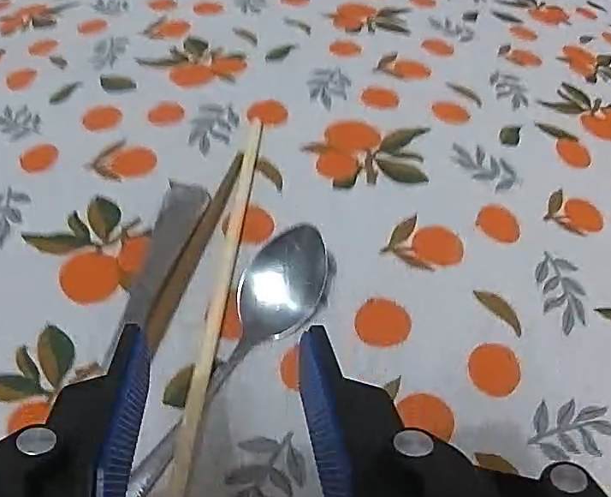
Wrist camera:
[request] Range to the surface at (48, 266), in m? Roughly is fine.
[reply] Approx. 0.20 m.
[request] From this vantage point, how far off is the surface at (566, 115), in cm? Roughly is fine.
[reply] Approx. 28 cm.
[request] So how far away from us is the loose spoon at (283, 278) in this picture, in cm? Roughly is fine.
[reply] Approx. 19 cm.
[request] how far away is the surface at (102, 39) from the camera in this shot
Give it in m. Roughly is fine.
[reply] Approx. 0.31 m.
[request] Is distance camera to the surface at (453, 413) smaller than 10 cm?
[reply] No.
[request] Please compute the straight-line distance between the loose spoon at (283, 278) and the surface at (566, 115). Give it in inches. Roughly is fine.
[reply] Approx. 8 in.
